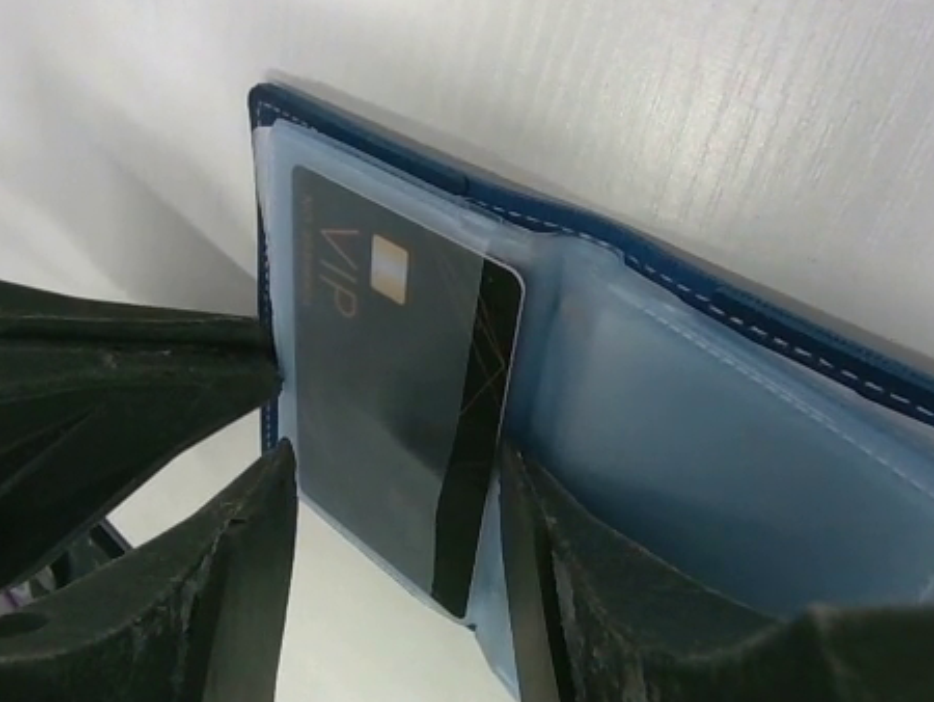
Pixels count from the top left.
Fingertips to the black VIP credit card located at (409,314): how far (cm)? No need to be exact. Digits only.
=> 3
